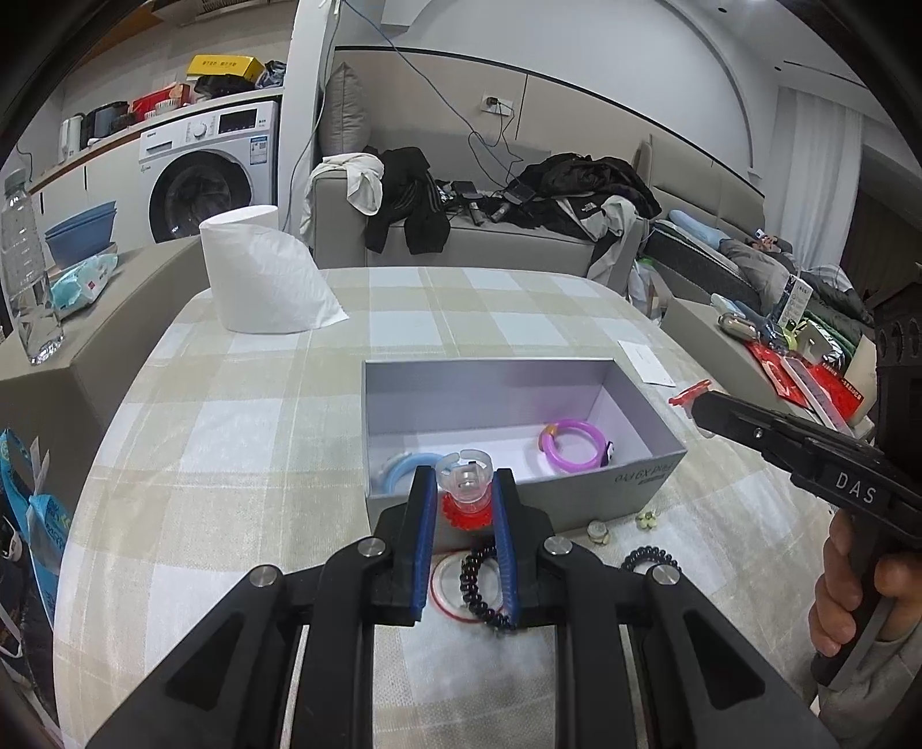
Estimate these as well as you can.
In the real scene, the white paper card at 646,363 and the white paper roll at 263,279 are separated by 43.4 cm, point to point.
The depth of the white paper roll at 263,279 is 30.1 cm.
